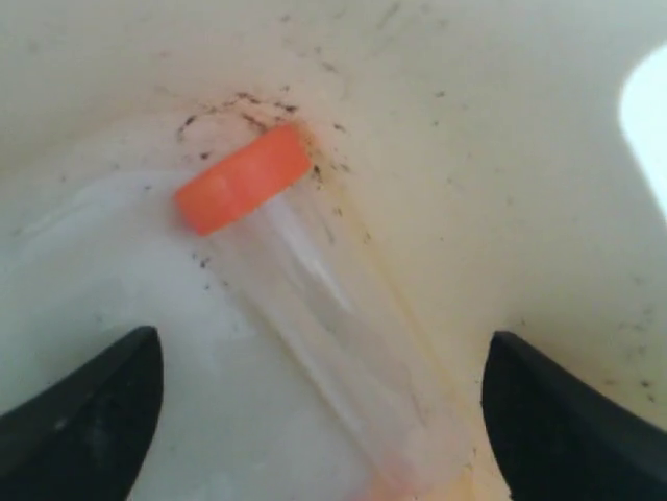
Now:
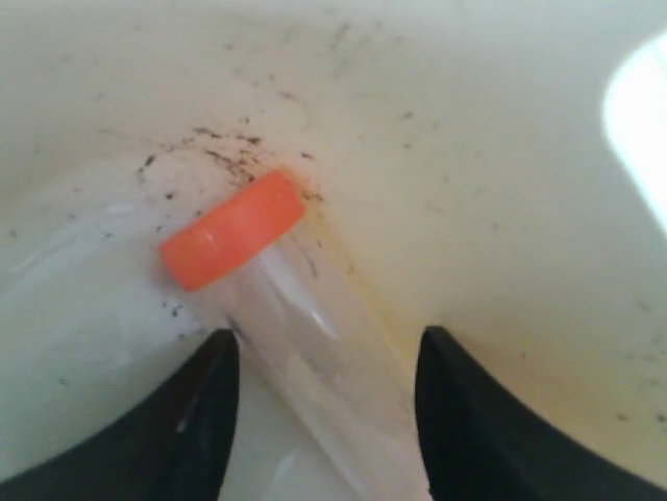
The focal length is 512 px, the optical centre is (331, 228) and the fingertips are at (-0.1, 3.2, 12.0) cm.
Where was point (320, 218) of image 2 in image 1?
[343, 188]
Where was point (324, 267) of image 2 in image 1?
[341, 235]
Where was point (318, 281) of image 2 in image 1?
[334, 247]
